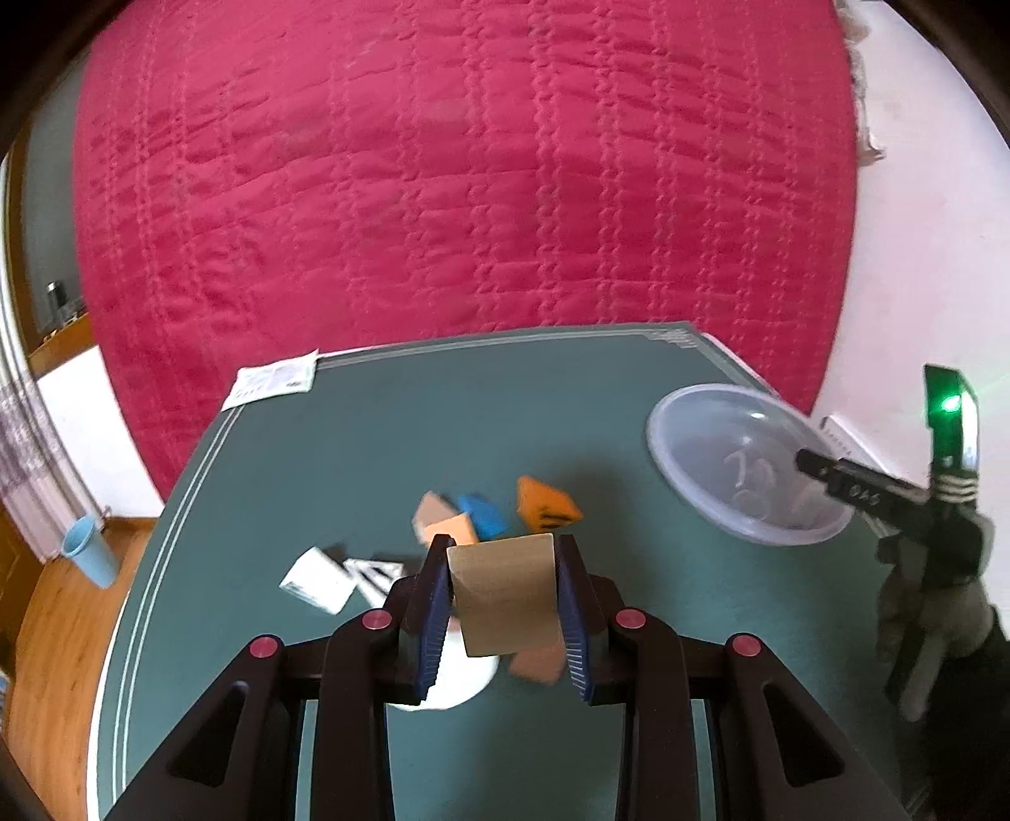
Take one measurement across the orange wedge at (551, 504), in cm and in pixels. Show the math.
True size ≈ 4.7 cm
Edge pixels: (517, 504), (576, 504)
Size in pixels = 576 - 517 = 59 px
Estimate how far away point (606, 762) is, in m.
0.155
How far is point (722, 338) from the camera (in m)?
0.652
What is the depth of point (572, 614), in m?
0.081
